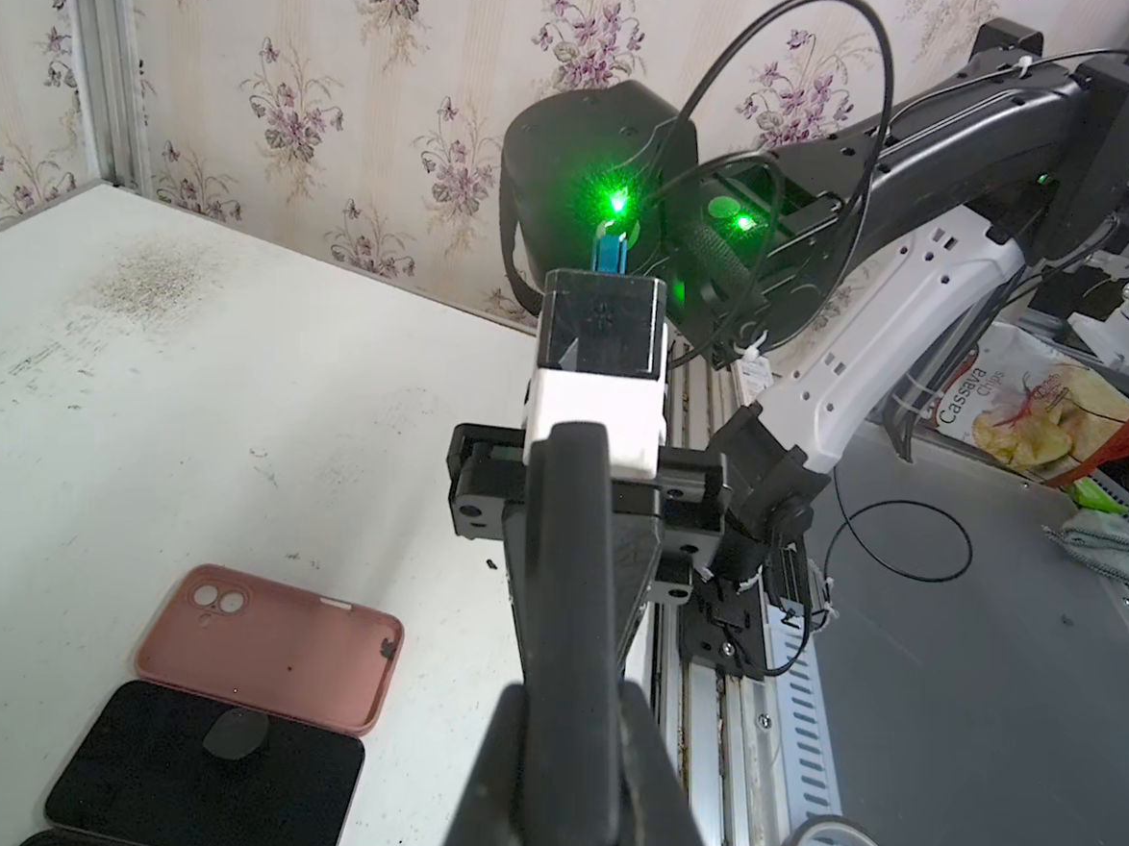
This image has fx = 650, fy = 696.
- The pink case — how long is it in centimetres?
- Roughly 15.4 cm at its longest.
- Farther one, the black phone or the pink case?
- The pink case is further.
